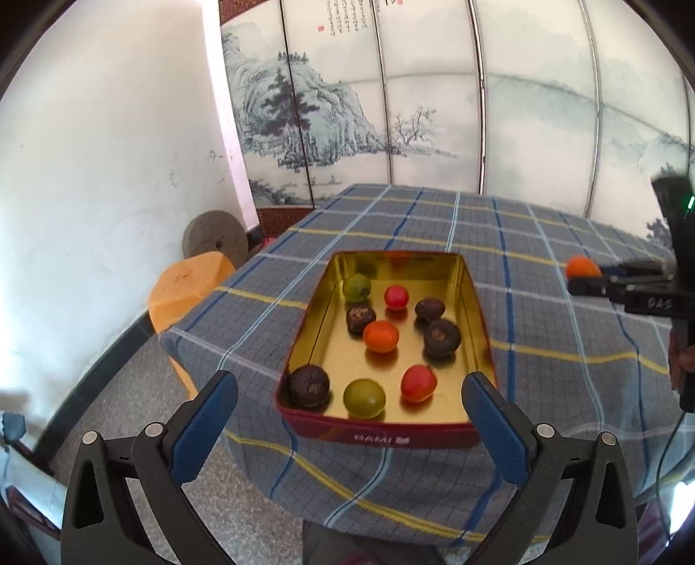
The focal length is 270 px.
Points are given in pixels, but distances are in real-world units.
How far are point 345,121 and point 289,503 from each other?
1434 mm

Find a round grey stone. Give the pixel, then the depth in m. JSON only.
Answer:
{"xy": [215, 235], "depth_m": 1.469}

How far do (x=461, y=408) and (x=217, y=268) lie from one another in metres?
0.822

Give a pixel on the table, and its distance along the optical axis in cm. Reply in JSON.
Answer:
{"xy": [543, 348], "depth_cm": 24.5}

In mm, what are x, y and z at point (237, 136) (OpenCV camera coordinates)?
(-714, -1022, 1398)

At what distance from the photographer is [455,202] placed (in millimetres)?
608

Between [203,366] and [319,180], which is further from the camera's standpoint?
[319,180]

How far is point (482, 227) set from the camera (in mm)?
489

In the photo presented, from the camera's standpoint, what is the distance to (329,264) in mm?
338

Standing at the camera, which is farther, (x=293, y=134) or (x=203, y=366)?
(x=293, y=134)

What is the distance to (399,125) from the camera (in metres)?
1.034

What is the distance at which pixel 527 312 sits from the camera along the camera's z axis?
0.293 metres

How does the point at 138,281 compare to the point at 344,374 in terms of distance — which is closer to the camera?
the point at 344,374

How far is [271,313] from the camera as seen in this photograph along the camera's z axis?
34.9cm

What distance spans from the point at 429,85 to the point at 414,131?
23.5 cm

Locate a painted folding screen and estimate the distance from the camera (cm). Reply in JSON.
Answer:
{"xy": [435, 109], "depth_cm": 86.5}

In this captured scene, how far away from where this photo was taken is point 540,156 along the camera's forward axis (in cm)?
71.3

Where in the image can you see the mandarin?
[582, 266]

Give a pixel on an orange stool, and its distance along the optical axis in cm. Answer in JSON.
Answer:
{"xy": [187, 287], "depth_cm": 73.8}

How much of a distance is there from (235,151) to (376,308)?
5.534 ft

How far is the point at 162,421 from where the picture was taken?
2.705 feet

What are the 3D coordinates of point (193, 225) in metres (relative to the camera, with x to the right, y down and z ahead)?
(-0.908, -0.402, 1.336)
